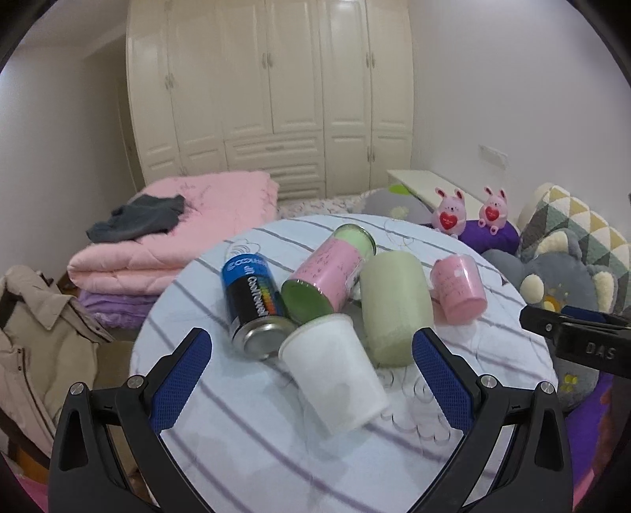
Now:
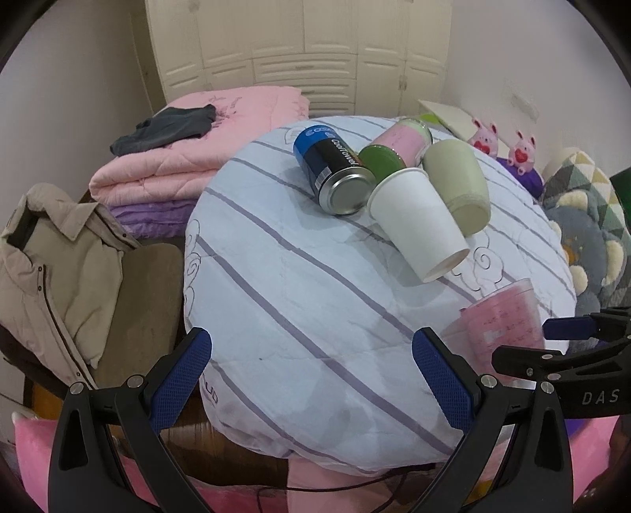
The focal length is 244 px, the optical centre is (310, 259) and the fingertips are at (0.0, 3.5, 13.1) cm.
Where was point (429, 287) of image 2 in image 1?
[350, 437]
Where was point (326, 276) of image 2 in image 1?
[238, 428]
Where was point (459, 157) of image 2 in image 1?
[397, 276]
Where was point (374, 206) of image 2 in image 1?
[285, 359]
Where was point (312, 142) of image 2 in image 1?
[231, 279]
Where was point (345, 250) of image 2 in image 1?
[259, 401]
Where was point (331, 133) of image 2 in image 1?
[251, 267]
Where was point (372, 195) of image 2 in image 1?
[280, 350]
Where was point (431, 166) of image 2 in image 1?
[365, 288]
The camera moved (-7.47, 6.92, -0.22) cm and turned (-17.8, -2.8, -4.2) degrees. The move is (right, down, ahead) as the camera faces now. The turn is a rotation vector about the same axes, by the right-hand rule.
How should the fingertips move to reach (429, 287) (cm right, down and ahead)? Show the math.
In image 1: (350, 437)
Lens distortion: too large to triangulate
Estimated depth ≈ 19.9 cm
Right of the camera ≈ 10.7 cm
Down from the camera ≈ 2.5 cm
From the fingertips = (right, down, depth) - fingertips = (10.7, 2.5, 19.9) - (0.0, 3.5, 13.1) = (10.7, -1.0, 6.8) cm
Between the fingers? no
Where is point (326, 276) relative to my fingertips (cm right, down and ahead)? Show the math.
In image 1: (238, 428)
Lens distortion: too large to triangulate
Estimated depth ≈ 20.8 cm
Right of the camera = (x - centre x) * depth / focal length = (326 - 310) * 20.8 / 244 = 1.4 cm
Down from the camera = (y - centre y) * depth / focal length = (276 - 259) * 20.8 / 244 = 1.4 cm
From the fingertips = (right, down, depth) - fingertips = (1.4, 1.4, 20.8) - (0.0, 3.5, 13.1) = (1.4, -2.1, 7.7) cm
Between the fingers? no
